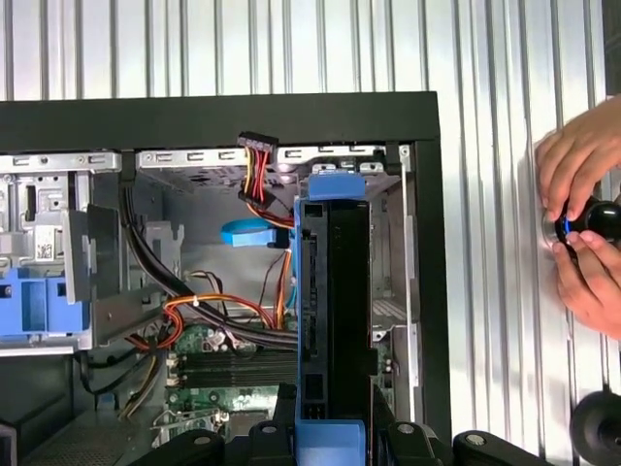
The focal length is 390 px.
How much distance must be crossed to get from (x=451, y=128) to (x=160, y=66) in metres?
0.347

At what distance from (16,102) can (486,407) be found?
1.740ft

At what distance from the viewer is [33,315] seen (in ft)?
0.871

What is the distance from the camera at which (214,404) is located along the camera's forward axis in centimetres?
41.2

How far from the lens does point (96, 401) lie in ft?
1.375

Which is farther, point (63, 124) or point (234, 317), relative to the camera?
point (234, 317)

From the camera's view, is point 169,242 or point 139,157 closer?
point 139,157

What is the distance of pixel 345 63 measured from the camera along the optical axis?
0.447 meters

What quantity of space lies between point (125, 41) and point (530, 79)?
47.8cm

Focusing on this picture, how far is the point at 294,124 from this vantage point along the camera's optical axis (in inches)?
10.45

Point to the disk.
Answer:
(335, 311)

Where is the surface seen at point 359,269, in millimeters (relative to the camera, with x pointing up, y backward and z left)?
(-11, -126, -16)

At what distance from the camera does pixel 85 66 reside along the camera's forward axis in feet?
1.445

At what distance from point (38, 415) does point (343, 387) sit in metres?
0.376

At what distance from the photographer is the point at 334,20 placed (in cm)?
44.7

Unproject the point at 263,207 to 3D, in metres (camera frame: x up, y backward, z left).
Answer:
(0.022, -0.280, 0.035)

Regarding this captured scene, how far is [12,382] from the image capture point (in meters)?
0.319
